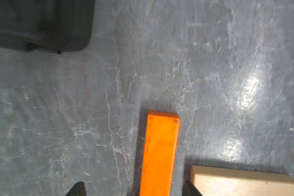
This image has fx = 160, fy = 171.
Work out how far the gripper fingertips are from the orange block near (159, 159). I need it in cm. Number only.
6.2
